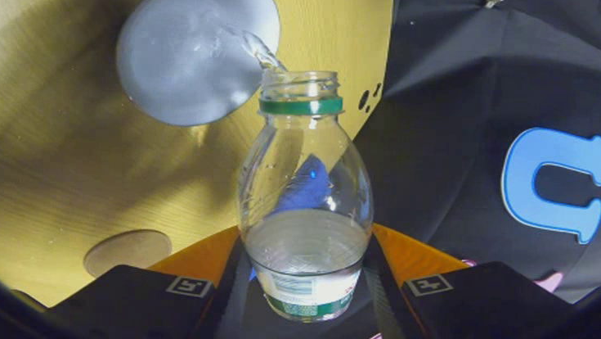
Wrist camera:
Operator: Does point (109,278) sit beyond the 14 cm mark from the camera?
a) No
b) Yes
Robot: a
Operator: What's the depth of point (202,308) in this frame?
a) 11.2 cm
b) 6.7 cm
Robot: b
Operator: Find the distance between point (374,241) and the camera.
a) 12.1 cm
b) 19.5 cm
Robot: a
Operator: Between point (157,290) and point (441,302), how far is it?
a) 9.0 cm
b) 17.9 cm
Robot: a
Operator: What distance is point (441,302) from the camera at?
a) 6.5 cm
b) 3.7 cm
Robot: a
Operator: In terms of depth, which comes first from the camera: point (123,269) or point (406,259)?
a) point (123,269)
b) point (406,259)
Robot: a
